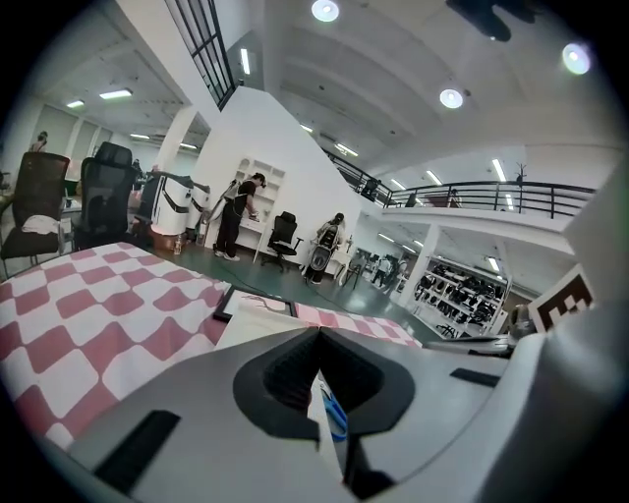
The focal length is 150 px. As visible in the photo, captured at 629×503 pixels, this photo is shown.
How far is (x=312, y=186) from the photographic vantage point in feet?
9.772

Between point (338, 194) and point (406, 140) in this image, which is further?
point (406, 140)

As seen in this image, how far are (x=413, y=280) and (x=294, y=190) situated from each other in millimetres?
3487

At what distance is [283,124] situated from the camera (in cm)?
249.2

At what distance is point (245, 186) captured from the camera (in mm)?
2148

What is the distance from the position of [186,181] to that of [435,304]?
5.618 metres

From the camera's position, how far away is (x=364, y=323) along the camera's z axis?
1.693ft

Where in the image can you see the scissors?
[334, 418]

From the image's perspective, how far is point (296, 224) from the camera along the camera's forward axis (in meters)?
3.015

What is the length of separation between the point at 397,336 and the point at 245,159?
11.169 feet

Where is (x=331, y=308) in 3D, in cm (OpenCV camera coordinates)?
(21.6, 79.7, 207.5)

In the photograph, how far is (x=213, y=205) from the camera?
2.506 meters

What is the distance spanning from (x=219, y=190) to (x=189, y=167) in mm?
2253

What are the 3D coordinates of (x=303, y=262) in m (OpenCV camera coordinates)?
(-0.301, 0.197, 3.291)

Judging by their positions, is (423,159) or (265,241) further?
(423,159)

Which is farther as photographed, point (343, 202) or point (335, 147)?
point (335, 147)

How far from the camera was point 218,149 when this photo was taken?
2.304 metres

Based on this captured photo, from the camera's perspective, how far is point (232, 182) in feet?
7.171
